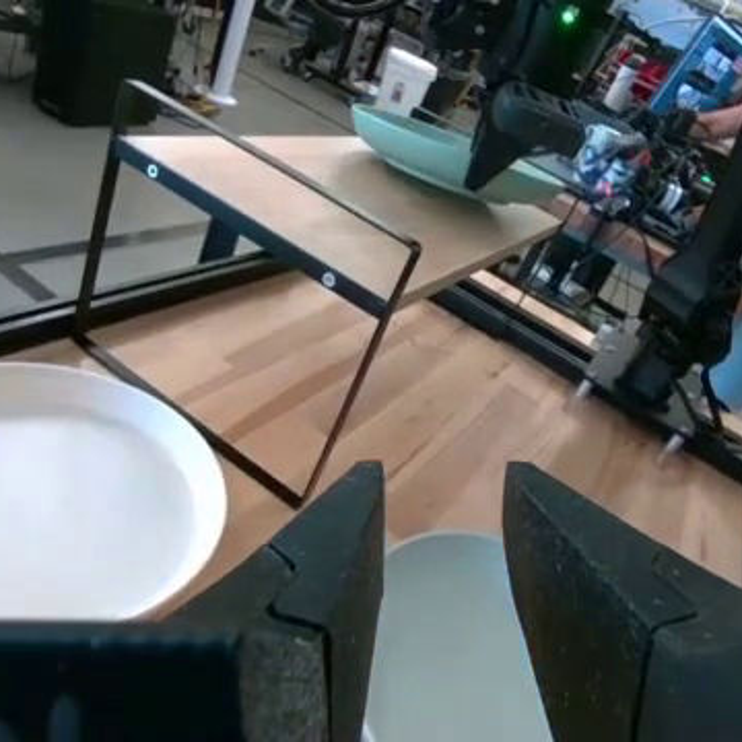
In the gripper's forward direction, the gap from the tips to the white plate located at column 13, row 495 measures 20.3 centimetres.
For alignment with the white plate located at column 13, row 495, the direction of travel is left.
